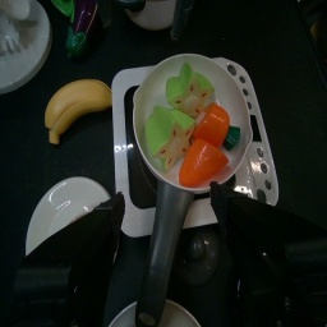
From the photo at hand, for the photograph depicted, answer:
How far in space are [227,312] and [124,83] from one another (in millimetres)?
244

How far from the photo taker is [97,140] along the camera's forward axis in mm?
264

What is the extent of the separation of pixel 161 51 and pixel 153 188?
0.533 ft

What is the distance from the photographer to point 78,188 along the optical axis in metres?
0.238

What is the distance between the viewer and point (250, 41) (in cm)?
31.1

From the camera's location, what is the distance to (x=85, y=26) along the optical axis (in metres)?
0.287

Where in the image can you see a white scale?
(259, 148)

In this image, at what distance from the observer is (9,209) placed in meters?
0.241

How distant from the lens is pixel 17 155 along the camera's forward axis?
0.847 feet

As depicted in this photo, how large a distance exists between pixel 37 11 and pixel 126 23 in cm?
13.8

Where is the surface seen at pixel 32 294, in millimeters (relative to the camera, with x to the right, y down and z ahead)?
(-45, 33, 68)

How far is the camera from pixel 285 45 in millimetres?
312

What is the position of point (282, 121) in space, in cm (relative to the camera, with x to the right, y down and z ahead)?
(16.6, -4.5, 27.8)

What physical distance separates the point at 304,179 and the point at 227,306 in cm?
15.6

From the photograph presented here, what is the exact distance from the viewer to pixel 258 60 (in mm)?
302
